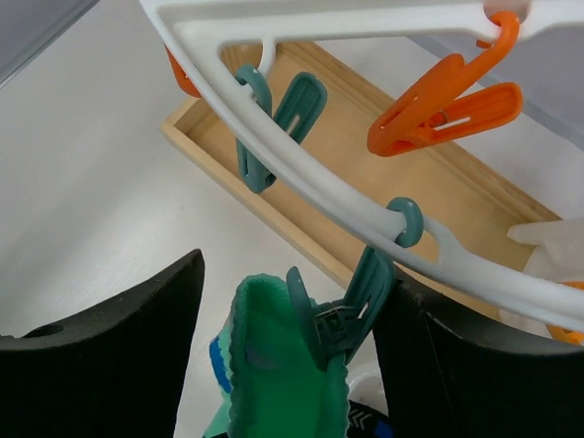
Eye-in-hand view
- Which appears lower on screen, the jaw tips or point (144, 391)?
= point (144, 391)
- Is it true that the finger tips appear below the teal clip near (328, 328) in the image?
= no
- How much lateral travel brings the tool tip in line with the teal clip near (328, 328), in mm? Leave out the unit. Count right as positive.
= 15
